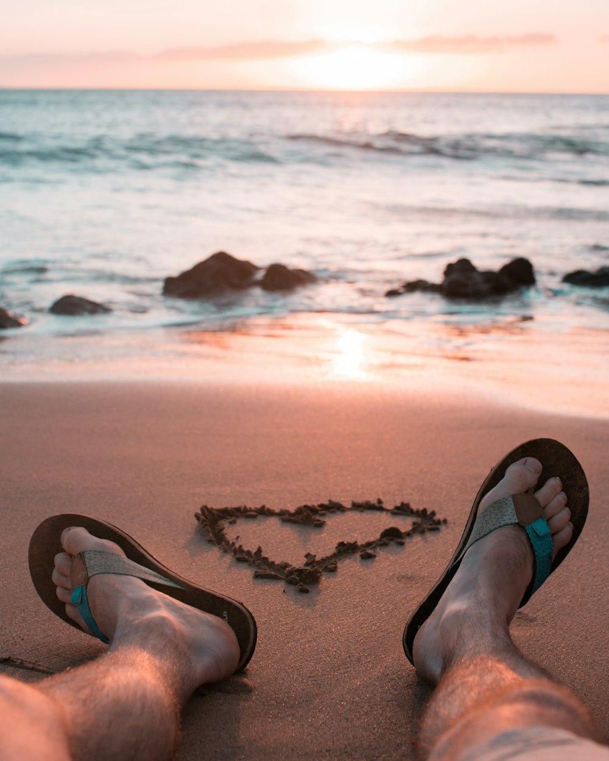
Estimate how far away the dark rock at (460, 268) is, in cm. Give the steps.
Endpoints: (443, 274), (477, 268)
True size ≈ 34.5 cm
Apparent size = sqrt((477 - 443)^2 + (274 - 268)^2) = 35 px
Focal length ≈ 710 px
Distance from the camera = focal length * true size / apparent size = 710 * 34.5 / 35 = 699.9 cm
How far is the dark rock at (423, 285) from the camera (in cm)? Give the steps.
Endpoints: (401, 286), (441, 286)
True size ≈ 39.5 cm
Apparent size = 441 - 401 = 40 px
Distance from the camera = focal length * true size / apparent size = 710 * 39.5 / 40 = 701.1 cm
